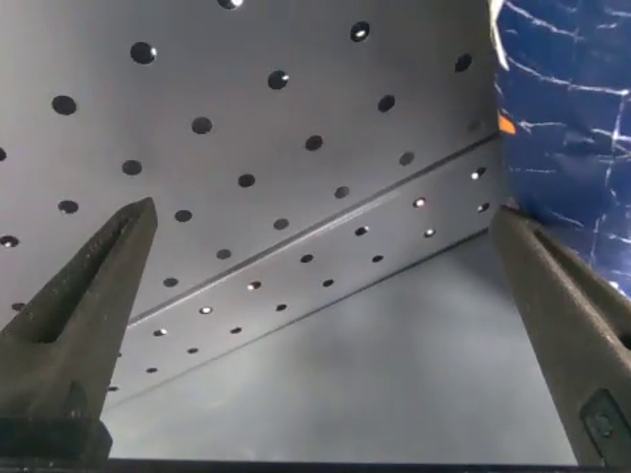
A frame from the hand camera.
Prompt: depth from camera for the spot at column 90, row 134
Report lengths in centimeters. Answer in a sentence.
Response: The camera sees the spot at column 90, row 134 at a depth of 11 cm.

Prompt: I need to know: is the spot at column 385, row 234 over 10 cm from the camera? Yes or no?
Response: Yes.

Prompt: Depth reading at the spot at column 125, row 117, in centimeters? Answer in a sentence.
Response: The z-distance from the camera to the spot at column 125, row 117 is 11 cm.

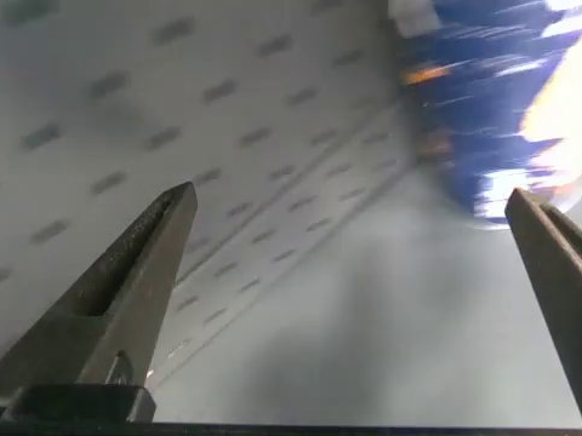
Prompt: depth from camera for the spot at column 109, row 91
Report lengths in centimeters. Answer in a sentence.
Response: The camera sees the spot at column 109, row 91 at a depth of 12 cm.

Prompt: I need to know: is the spot at column 177, row 325 over 40 cm from the camera? Yes or no?
Response: No.

Prompt: Depth reading at the spot at column 34, row 67, in centimeters? Answer in a sentence.
Response: The z-distance from the camera to the spot at column 34, row 67 is 11 cm.

